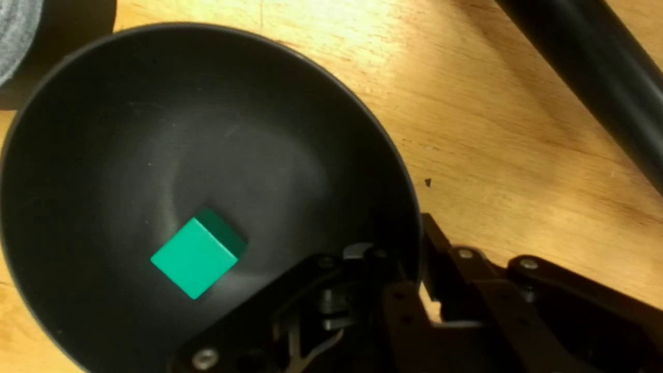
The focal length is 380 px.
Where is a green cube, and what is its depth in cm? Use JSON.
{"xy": [193, 256], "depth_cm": 18.4}
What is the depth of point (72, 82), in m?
0.13
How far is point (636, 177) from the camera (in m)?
0.20
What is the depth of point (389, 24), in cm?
18.7
